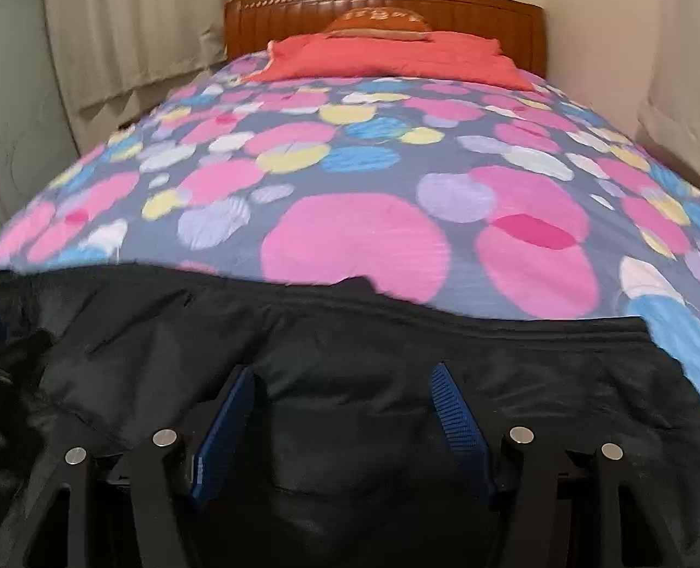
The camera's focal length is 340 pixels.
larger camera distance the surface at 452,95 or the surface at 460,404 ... surface at 452,95
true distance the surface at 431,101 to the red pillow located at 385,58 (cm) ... 41.3
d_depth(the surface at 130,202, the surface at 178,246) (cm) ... 8.3
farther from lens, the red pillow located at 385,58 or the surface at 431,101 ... red pillow located at 385,58
